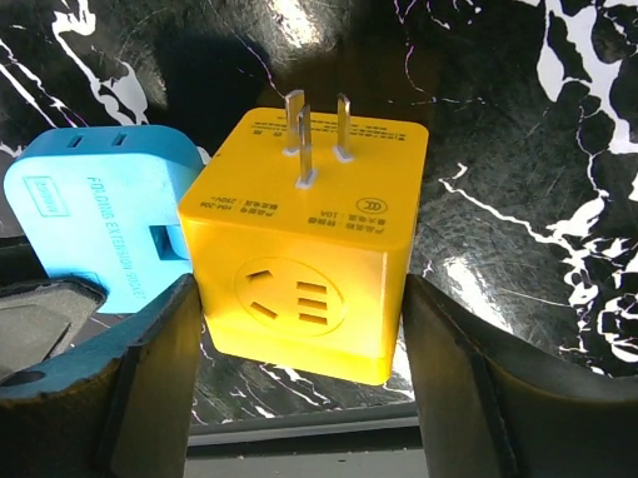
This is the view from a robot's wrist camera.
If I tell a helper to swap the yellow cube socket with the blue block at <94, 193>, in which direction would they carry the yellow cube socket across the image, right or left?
left
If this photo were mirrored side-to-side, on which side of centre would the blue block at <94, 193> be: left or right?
right
